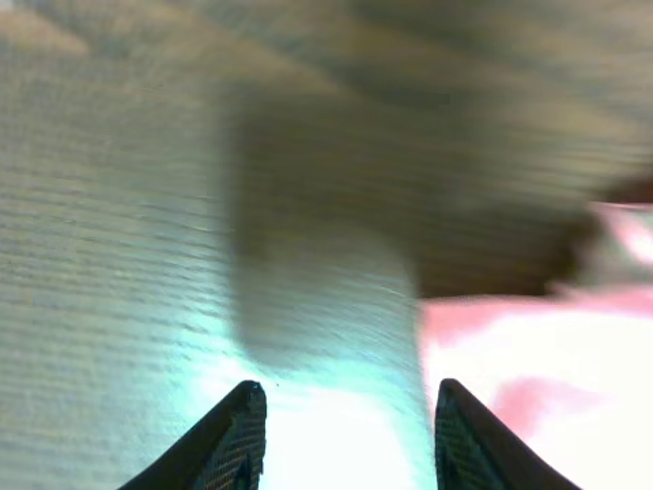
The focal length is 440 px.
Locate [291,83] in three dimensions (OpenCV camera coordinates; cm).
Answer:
(-1.0, -4.6, 12.6)

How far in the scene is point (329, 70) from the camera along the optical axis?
12.6 cm

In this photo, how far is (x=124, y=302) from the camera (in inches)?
5.28

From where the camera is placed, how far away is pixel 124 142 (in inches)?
5.04

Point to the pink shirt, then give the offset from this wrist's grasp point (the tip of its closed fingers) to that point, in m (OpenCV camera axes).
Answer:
[638, 381], offset (0.098, 0.010, 0.042)

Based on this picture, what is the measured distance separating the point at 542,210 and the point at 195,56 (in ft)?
0.364

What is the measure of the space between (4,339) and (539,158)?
17.0cm

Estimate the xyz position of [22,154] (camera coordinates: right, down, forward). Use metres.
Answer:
(-0.087, -0.026, 0.128)

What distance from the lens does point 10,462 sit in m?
0.141

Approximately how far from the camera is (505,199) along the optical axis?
5.16 inches

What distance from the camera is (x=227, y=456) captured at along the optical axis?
0.229ft

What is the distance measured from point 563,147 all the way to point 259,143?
9.0 cm

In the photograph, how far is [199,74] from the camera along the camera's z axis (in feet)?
0.412

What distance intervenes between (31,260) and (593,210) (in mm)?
169

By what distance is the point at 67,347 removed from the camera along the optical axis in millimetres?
136
